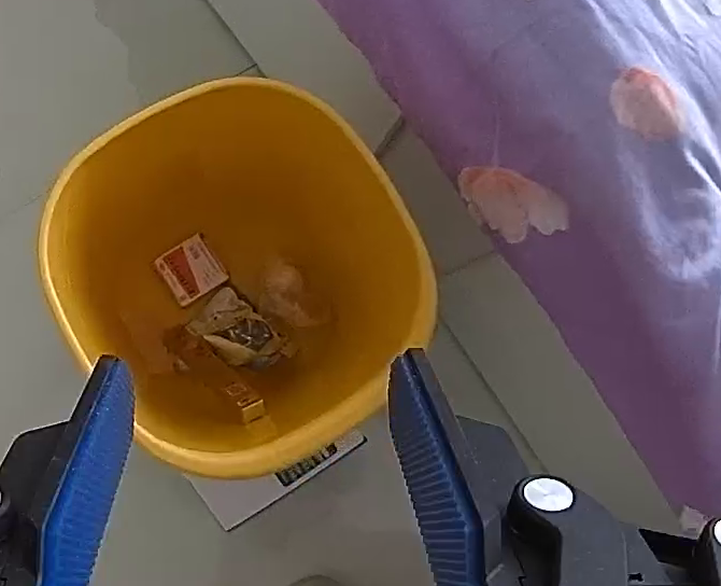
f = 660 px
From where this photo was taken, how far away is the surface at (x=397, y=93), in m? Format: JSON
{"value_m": 0.417}

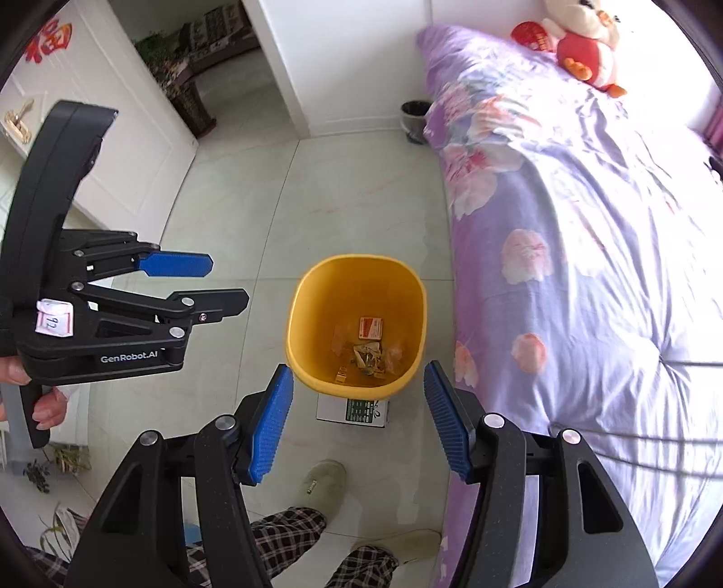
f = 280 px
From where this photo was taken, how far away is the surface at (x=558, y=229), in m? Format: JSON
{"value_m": 0.286}

